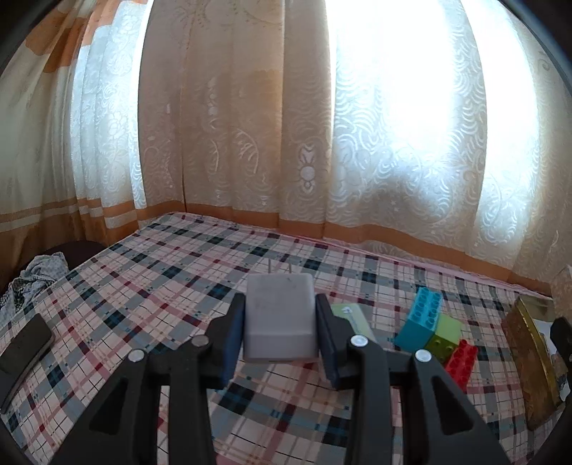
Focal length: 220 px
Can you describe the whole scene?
A table with a checked cloth stands in front of pale, patterned curtains with light coming through. A white block-shaped object is in front of the dark gripper fingers, with blue, green and red items further right. A dark, flat object lies at the left edge and a brown container stands at the right edge.
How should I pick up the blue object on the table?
Grip it gently by its sides.
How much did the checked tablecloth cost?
The photo can't show what the tablecloth cost.
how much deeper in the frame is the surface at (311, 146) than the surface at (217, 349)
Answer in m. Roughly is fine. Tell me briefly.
About 0.23 m further away.
